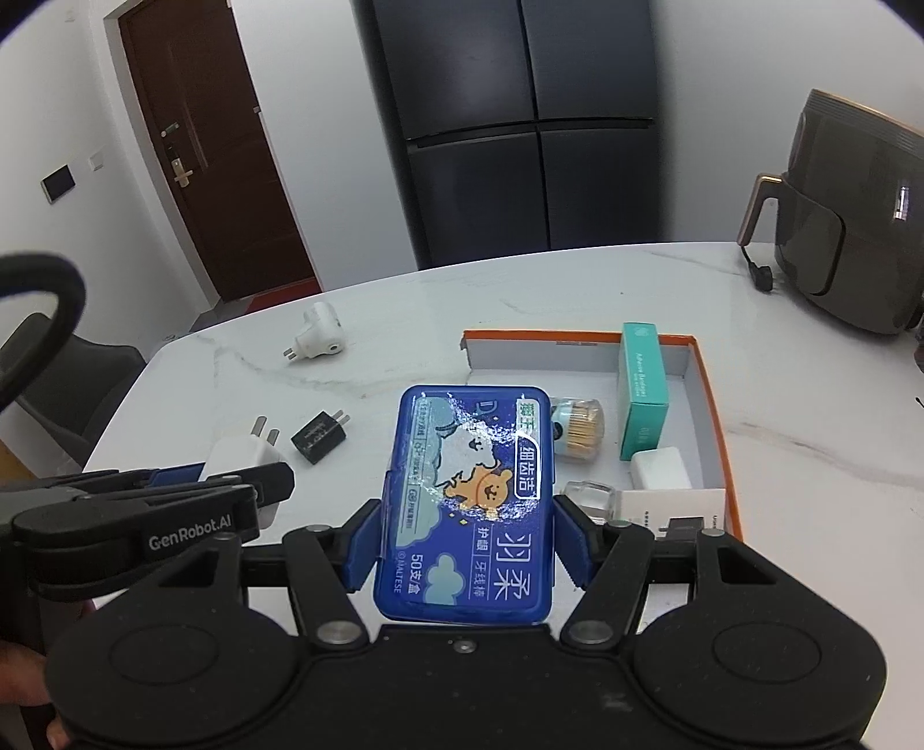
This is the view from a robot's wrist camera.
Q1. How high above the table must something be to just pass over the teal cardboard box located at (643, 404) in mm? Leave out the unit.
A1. 74

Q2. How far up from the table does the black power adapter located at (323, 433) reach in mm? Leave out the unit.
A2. 22

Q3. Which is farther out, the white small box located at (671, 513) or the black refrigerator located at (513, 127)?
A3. black refrigerator

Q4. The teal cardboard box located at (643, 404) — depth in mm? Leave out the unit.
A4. 293

